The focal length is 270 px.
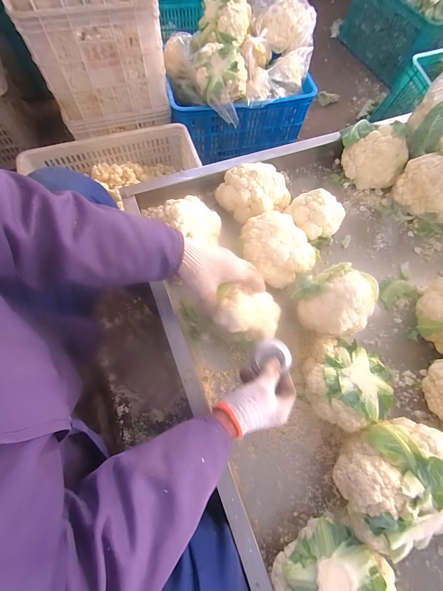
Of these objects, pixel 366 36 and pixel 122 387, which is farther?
pixel 366 36

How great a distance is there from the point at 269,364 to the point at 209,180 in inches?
18.59

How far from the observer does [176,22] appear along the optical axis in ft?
3.94

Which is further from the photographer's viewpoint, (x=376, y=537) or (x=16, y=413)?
(x=376, y=537)

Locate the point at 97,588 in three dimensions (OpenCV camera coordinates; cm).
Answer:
(-10.9, 25.6, 23.5)

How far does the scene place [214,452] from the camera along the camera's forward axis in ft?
1.12

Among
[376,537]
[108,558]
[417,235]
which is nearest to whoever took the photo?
[108,558]

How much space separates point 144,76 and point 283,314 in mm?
800

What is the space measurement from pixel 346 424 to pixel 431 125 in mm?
698

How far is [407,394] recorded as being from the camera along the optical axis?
1.836 feet

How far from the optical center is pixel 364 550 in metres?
0.38

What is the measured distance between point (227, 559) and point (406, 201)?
0.80m

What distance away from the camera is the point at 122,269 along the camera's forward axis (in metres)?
0.37

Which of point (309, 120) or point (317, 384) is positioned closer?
point (317, 384)

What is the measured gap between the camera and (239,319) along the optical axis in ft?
1.43

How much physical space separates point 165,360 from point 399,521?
0.67 meters

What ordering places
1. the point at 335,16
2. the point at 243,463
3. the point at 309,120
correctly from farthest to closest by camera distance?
the point at 335,16 > the point at 309,120 > the point at 243,463

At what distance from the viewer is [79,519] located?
0.27 metres

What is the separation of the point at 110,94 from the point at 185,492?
39.98 inches

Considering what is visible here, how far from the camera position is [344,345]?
50.0 centimetres

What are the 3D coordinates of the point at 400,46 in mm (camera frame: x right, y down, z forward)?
(888, -1232, 1331)

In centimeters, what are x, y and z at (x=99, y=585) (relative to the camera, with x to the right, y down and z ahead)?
(-10.7, 25.5, 23.7)

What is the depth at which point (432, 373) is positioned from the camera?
1.652ft
